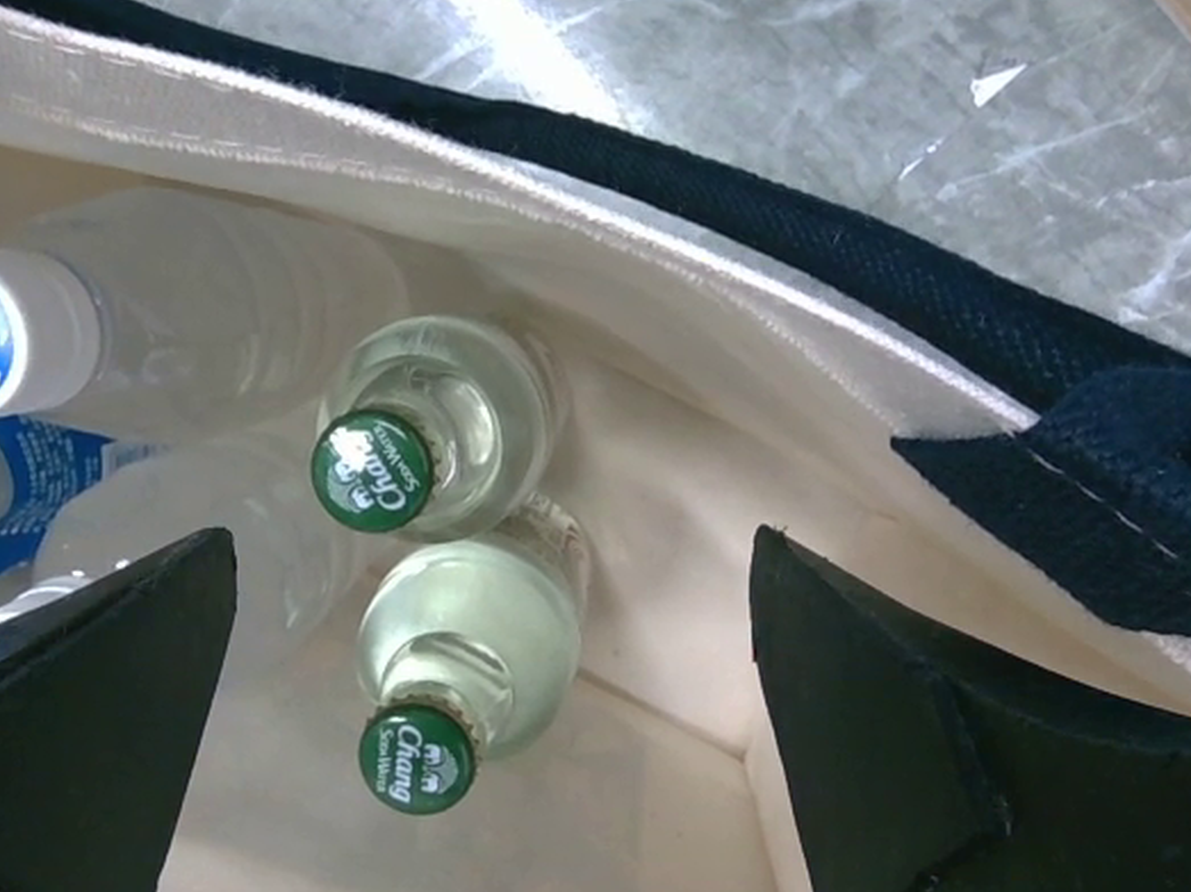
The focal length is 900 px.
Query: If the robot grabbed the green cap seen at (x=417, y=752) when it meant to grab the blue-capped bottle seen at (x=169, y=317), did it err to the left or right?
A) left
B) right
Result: B
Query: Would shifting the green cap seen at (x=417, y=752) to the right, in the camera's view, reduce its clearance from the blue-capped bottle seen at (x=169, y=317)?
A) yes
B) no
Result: B
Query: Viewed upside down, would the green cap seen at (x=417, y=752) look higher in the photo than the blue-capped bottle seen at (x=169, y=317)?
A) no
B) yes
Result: B
